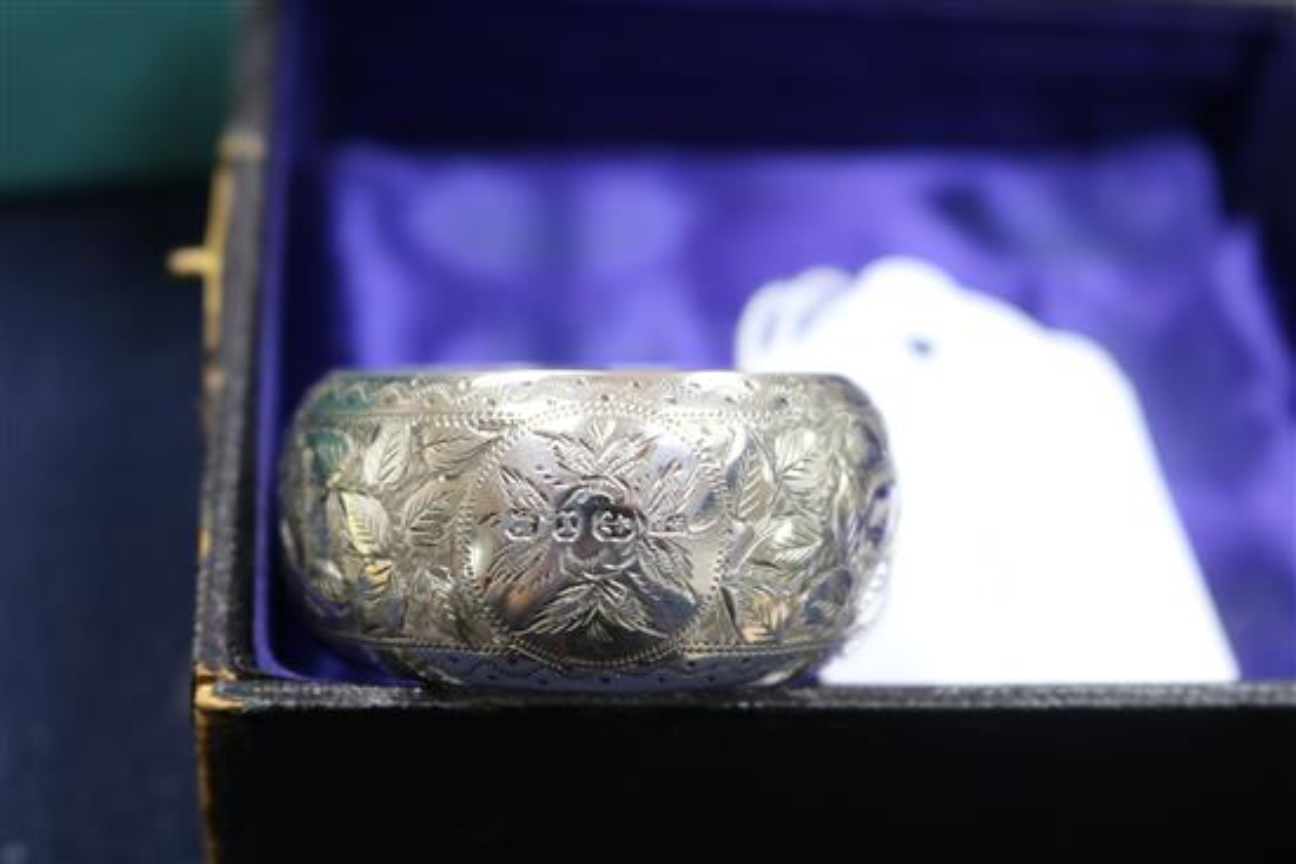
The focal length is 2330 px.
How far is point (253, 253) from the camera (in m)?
0.216
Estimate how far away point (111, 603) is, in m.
0.249
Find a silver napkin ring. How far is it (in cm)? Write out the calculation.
Location: (587, 526)
Edges: (281, 526), (889, 526)
Span in pixels = 889 - 281 = 608 px
Real span ≈ 4.6 cm
Distance from the camera = focal length · real span / span in pixels = 2330 · 4.6 / 608 = 17.6 cm
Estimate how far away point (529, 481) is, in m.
0.173
